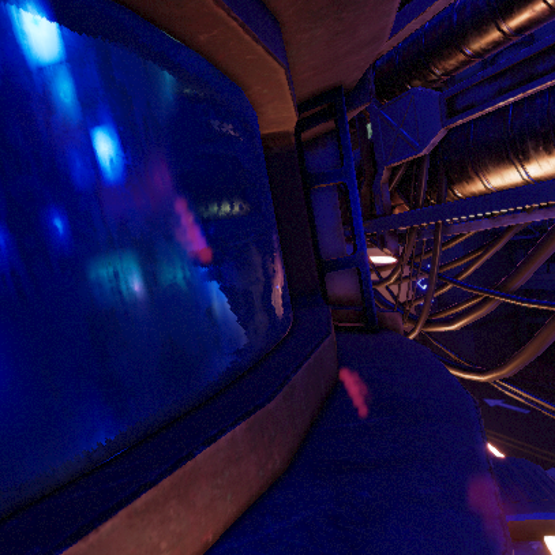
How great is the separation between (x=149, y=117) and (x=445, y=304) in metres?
32.4

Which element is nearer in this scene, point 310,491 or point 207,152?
point 310,491

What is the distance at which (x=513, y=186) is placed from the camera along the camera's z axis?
5105 millimetres

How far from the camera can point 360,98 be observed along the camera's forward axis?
3.15m

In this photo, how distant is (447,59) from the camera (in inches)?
211

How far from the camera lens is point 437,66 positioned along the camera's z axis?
5509 mm

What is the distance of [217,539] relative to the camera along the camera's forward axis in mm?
890

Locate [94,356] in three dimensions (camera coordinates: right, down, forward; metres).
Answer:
(-0.39, 0.17, 0.92)

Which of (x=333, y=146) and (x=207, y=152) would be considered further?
(x=333, y=146)

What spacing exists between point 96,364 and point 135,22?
34.0 inches

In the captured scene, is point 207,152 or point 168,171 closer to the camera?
point 168,171

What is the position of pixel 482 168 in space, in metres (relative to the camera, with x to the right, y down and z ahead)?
(2.37, -1.23, 5.17)

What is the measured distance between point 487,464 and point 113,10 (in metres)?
1.55

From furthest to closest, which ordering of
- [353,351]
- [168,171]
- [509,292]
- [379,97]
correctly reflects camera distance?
[379,97] > [509,292] > [353,351] > [168,171]

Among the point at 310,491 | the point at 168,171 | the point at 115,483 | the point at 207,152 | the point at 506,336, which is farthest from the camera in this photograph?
the point at 506,336

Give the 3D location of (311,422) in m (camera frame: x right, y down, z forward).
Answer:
(0.11, 0.48, 1.39)

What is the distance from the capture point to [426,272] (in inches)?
252

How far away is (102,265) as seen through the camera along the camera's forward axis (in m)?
0.98

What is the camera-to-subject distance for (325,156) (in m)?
3.63

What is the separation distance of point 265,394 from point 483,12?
5142mm

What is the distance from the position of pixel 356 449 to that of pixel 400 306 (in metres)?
6.89

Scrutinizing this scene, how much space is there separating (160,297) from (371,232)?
5.55 m

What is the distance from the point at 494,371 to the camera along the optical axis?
5.92 m
